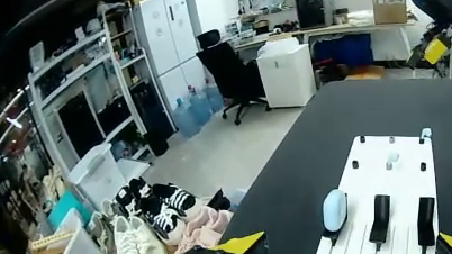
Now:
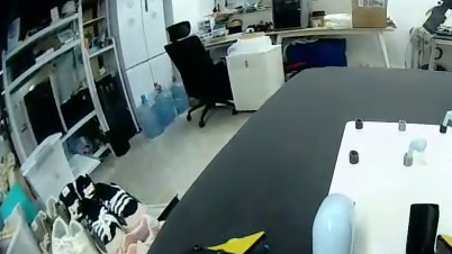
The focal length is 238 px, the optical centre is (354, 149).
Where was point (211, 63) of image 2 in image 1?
[242, 64]
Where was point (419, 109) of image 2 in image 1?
[411, 122]
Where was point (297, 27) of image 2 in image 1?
[322, 25]
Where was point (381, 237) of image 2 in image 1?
[363, 213]
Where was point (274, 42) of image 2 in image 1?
[302, 41]
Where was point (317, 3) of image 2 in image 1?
[340, 1]
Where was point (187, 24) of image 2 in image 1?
[216, 32]
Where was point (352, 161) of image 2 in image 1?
[354, 167]
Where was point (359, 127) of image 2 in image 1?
[362, 141]
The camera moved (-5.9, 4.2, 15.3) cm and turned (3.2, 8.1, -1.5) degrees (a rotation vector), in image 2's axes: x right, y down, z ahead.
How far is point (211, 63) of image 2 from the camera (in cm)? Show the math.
Same point in image 1: (242, 64)
Lens distortion: too large to triangulate
Depth by eye ≈ 185.4 cm
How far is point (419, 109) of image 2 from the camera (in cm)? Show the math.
Same point in image 1: (411, 122)
Lens distortion: small
Corrected for the turn = (411, 122) rotated by (-3.2, -8.1, 1.5) degrees = (377, 137)
Disparity in x = 377 - 419 = -42 px
Pixels from centre = 377 - 354 = 23 px
Depth = (focal length · move right - pixels from centre · move ahead) / disparity = (238 · (-5.9) - 23 · 15.3) / (-42) = (-1404.2 - 351.9) / (-42) = -1756.1 / (-42) = 41.8 cm
